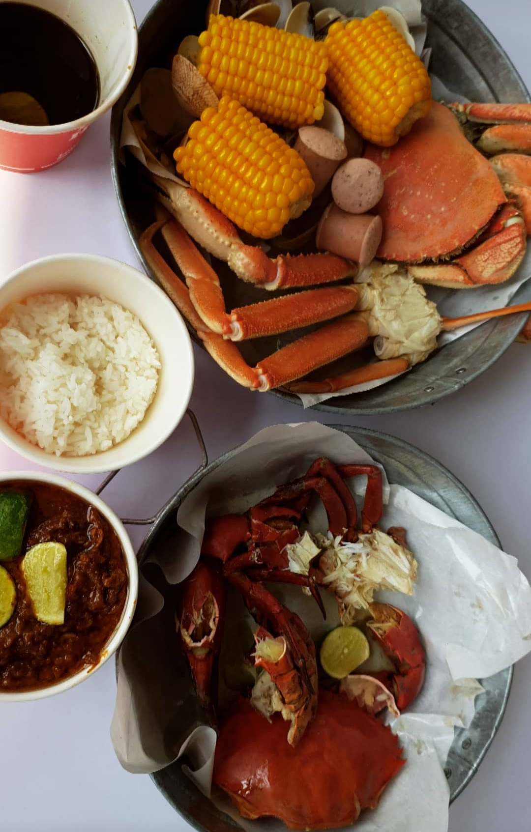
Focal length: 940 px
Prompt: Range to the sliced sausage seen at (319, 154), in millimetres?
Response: 509 millimetres, roughly.

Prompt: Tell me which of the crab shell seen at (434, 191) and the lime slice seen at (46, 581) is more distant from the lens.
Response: I think the crab shell.

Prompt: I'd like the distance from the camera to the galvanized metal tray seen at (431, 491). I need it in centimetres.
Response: Depth: 53.5 centimetres.

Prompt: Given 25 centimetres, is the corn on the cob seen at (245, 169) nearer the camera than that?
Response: Nope

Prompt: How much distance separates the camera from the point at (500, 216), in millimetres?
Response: 552 millimetres or so.

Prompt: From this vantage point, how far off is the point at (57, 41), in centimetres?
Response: I'd say 49.5 centimetres.

